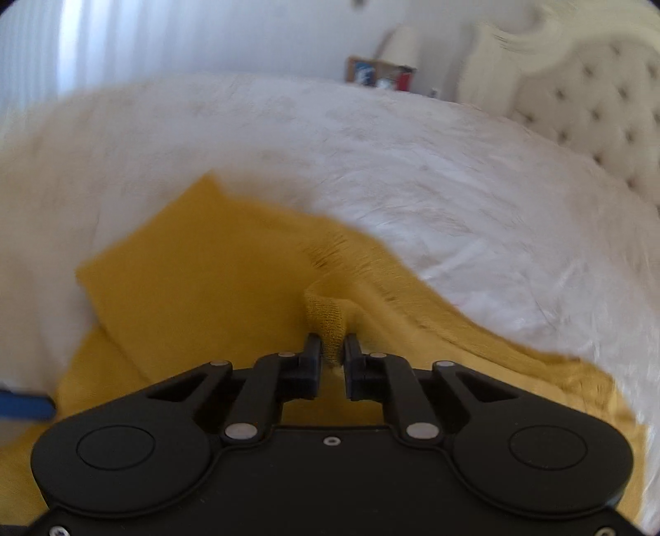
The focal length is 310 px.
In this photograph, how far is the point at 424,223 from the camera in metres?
0.29

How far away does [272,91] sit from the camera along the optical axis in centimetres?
51.9

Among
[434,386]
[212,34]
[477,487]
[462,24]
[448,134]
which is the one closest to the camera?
[477,487]

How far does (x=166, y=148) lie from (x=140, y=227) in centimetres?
17.5

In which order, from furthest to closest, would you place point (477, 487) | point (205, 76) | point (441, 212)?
point (205, 76), point (441, 212), point (477, 487)

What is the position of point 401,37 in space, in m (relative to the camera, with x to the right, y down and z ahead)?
(0.333, -1.169, 1.168)

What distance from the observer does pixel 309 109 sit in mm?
494

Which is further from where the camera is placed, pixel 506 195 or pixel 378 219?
pixel 506 195

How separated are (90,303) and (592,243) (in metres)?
0.68

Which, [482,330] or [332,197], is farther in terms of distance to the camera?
[332,197]

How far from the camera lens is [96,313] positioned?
14.1 cm

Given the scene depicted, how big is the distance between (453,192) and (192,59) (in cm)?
120.3

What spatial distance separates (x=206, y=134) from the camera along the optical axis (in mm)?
347

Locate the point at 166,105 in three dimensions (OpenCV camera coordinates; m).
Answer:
(-0.285, -0.284, 0.406)

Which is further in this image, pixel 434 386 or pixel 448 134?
pixel 448 134

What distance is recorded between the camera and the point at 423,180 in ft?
1.21

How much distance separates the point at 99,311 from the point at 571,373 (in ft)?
1.08

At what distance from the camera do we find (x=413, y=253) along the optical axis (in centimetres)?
24.8

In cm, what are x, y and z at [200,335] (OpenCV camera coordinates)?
(-7.2, 3.4, 15.1)

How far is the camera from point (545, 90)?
0.82 metres

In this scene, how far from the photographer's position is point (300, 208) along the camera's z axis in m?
0.26

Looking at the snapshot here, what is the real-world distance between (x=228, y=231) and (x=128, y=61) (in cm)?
121.6

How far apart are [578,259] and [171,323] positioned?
0.49m
